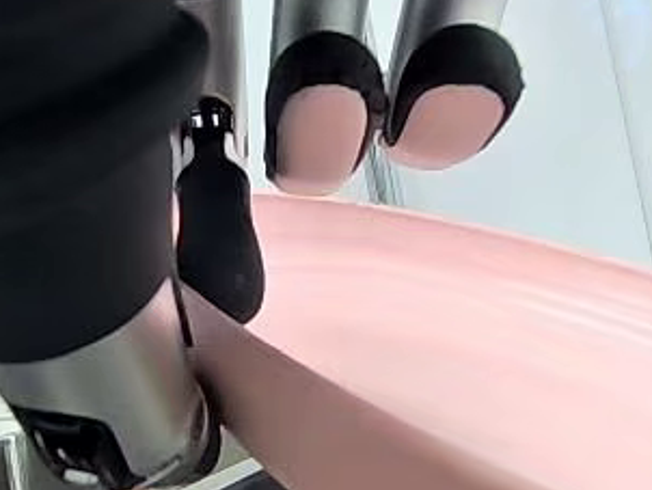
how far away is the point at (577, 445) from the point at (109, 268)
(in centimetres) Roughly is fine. My estimate is 15 centimetres.
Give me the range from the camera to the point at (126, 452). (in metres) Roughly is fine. Estimated at 0.08 metres.
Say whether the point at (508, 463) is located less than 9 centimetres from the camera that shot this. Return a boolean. false
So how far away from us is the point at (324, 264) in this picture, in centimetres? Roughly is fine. It's about 21 centimetres away.
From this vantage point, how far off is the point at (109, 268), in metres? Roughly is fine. That's 0.06 metres.
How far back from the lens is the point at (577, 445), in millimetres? Somewhere near 172 millimetres.
